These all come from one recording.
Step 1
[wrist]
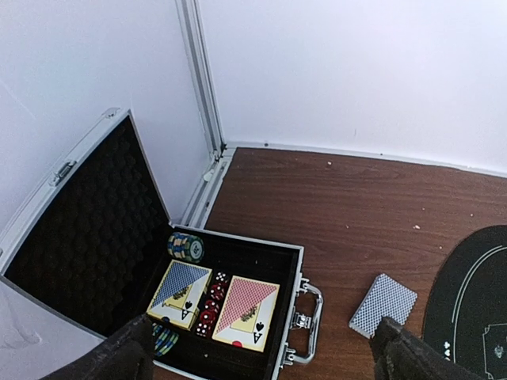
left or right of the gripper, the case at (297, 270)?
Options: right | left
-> right
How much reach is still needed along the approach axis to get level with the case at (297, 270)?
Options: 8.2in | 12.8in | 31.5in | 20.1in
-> 8.2in
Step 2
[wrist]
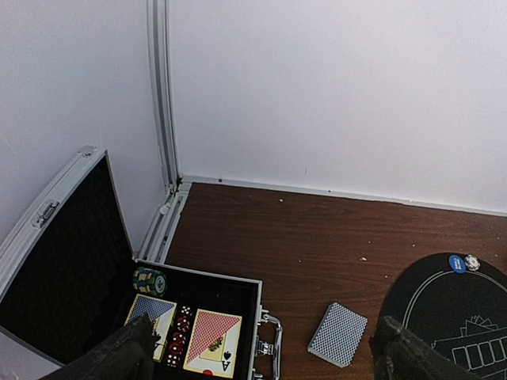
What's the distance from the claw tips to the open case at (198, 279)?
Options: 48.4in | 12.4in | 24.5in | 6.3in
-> 12.4in
